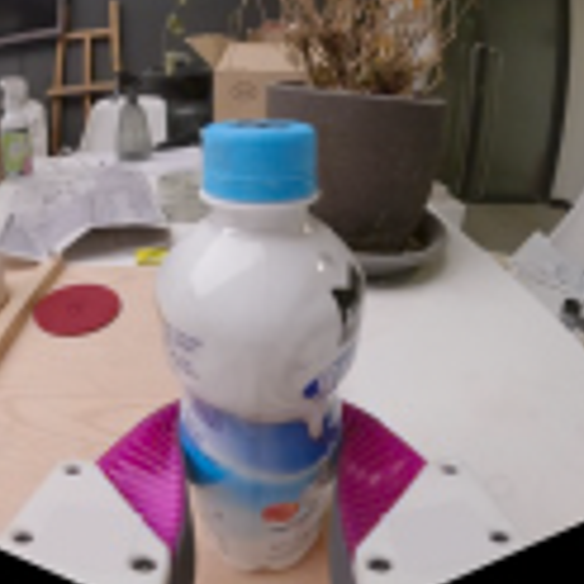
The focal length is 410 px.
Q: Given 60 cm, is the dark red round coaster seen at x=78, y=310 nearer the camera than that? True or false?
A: True
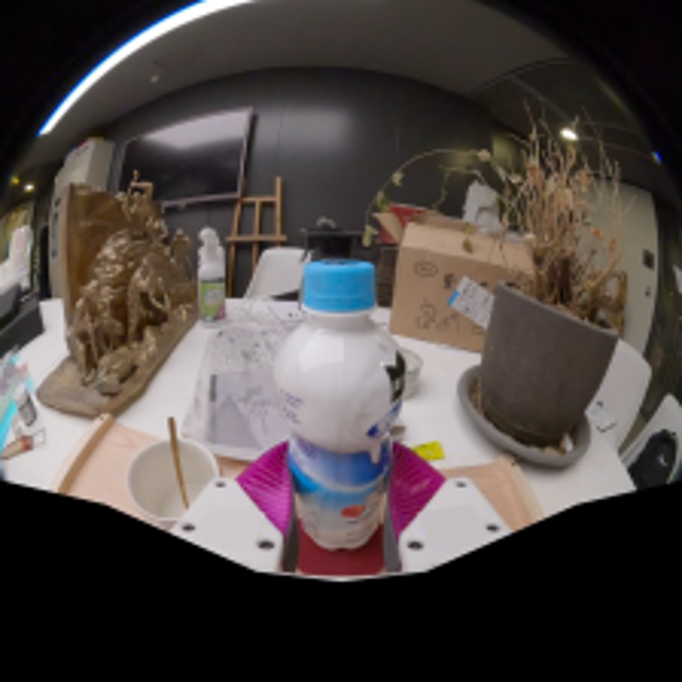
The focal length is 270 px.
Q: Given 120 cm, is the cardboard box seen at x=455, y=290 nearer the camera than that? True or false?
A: True
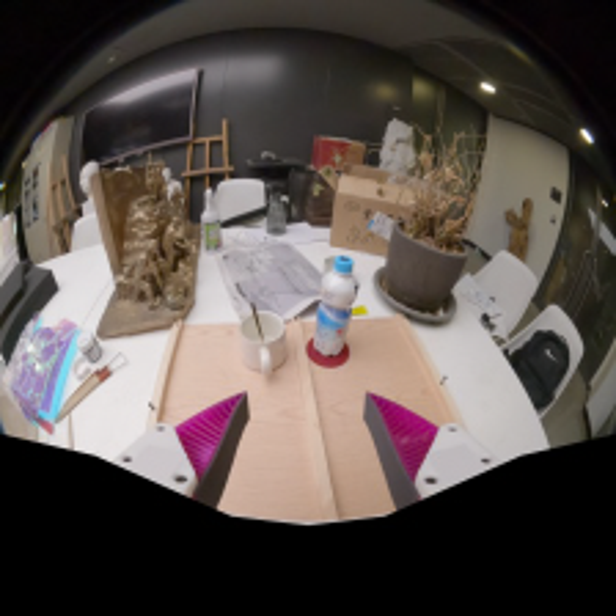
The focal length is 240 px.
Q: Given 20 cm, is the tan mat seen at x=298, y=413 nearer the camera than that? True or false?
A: False
